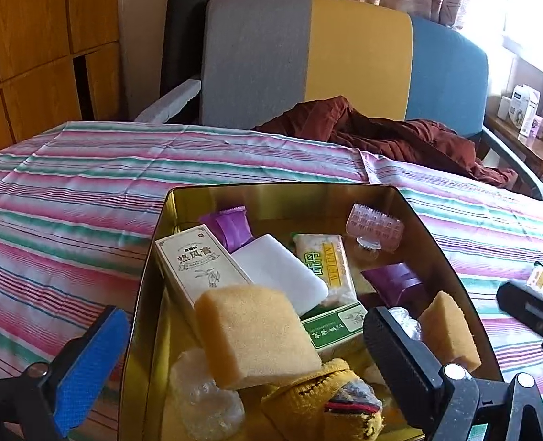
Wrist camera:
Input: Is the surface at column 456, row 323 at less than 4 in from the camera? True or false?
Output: False
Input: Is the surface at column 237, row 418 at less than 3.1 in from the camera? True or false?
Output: False
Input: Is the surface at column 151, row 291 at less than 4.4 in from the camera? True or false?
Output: False
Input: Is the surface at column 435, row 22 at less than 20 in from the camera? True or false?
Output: False
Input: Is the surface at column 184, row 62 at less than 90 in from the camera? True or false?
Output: True
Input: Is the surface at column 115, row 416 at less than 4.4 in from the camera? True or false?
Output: False
